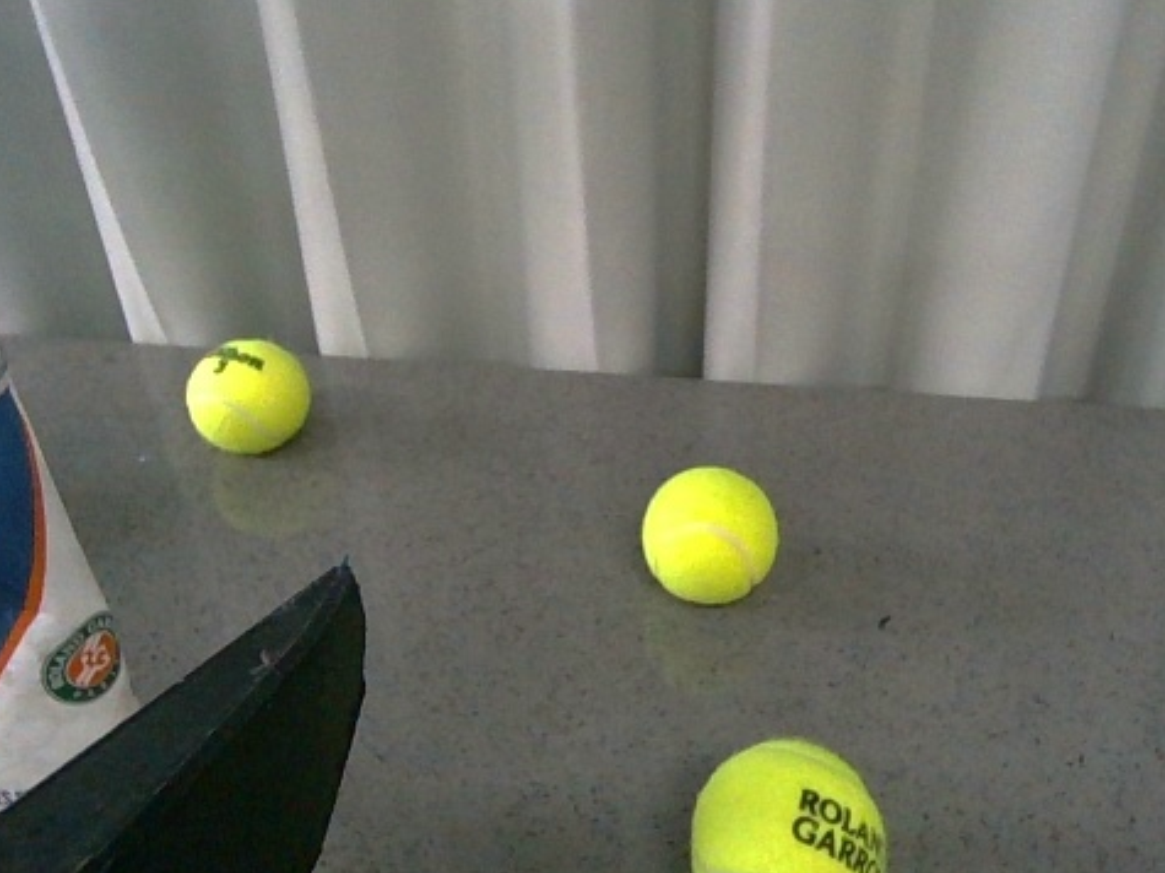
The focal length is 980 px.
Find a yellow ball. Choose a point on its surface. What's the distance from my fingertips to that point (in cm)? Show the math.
Where the fingertips would meet: pixel (752, 601), depth ≈ 10.0 cm
Yellow ball: pixel (246, 396), depth ≈ 56.2 cm
Ahead = object depth − fingertip depth = 56.2 − 10.0 = 46.2 cm
Right of the fingertips ≈ -25.6 cm
Down from the fingertips ≈ -1.4 cm
Straight-line distance = √(ahead² + right² + down²) = √(46.2² + (-25.6)² + (-1.4)²) = 52.8 cm
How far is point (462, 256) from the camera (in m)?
0.685
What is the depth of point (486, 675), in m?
0.452
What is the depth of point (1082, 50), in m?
0.551
